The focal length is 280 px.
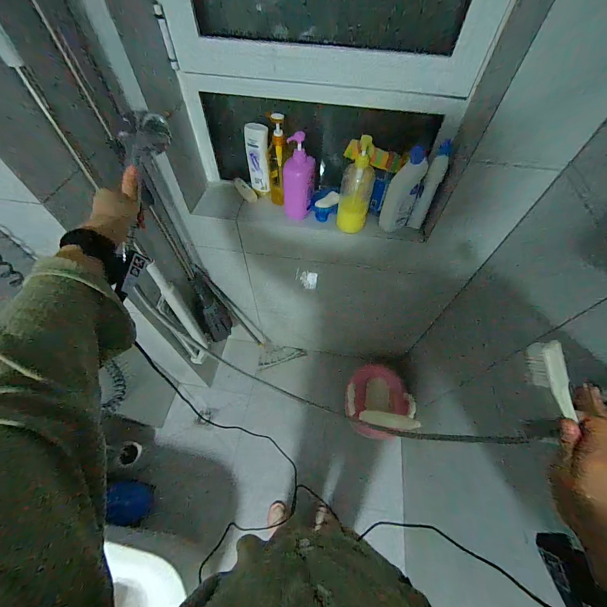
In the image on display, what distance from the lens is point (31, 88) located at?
1.481 feet

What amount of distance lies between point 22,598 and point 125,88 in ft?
2.67

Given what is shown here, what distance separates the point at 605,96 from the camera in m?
0.53

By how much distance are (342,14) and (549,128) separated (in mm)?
547

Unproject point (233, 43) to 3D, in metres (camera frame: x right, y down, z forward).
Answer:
(-0.175, -0.650, 0.694)

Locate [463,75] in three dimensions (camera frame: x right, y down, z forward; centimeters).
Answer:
(36.2, -51.7, 63.0)

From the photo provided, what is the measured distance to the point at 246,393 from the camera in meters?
1.48

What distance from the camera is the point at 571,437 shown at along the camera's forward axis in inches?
12.16

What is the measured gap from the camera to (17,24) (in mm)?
416

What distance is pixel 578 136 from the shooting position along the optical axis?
582 mm

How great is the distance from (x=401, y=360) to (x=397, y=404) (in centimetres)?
21.5

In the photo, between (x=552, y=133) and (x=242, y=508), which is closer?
(x=552, y=133)

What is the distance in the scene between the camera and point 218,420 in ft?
4.74

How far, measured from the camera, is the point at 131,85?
611mm

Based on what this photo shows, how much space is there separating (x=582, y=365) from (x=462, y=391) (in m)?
0.57

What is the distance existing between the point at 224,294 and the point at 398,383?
3.013 ft

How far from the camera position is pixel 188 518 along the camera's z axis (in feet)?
4.21

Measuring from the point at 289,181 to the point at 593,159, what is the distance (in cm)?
65.5

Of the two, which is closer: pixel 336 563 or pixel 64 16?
pixel 336 563

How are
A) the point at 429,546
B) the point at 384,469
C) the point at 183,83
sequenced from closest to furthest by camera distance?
the point at 183,83 → the point at 429,546 → the point at 384,469

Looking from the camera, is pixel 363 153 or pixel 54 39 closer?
pixel 54 39

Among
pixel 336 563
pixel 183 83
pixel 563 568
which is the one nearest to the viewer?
pixel 563 568

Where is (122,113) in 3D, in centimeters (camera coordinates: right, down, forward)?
(-40.7, -42.8, 62.4)
